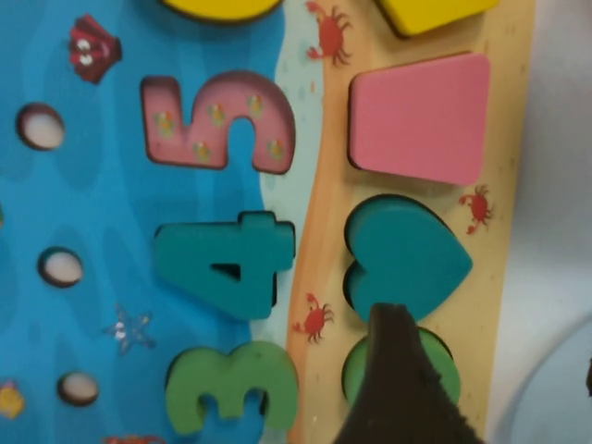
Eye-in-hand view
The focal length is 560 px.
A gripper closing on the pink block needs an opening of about 3.6 cm.
